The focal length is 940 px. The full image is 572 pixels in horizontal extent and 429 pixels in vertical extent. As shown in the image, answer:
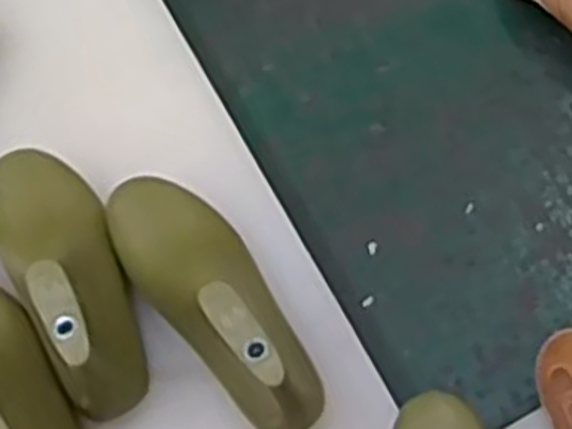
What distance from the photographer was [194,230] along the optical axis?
750mm

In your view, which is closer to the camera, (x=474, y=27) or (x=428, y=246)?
(x=428, y=246)

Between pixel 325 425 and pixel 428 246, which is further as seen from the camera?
pixel 428 246

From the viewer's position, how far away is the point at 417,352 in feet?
2.465

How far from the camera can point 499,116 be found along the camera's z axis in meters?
0.857

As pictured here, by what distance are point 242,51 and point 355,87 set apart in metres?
0.135

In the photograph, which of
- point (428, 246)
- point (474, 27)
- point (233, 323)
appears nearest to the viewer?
point (233, 323)

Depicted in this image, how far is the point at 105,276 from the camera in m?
0.765

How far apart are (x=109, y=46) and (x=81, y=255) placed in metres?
0.251

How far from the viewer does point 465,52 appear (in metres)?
0.908

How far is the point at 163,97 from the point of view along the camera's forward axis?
88.5cm

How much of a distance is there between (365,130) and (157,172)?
19.4 cm

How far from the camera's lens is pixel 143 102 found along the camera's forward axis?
0.883 metres

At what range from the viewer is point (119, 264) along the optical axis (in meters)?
0.774

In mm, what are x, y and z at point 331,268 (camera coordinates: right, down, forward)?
(41, 45, 814)

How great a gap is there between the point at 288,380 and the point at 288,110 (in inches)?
13.67

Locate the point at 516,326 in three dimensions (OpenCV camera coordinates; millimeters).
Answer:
(184, 90, 744)

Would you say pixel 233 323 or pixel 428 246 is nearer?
pixel 233 323

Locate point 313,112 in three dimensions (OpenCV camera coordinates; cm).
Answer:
(2.8, -9.9, 90.9)

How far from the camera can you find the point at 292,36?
97.4 centimetres

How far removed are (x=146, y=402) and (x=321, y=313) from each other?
140mm

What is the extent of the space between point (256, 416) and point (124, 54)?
1.348ft

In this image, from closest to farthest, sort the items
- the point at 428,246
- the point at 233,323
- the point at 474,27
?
the point at 233,323 < the point at 428,246 < the point at 474,27
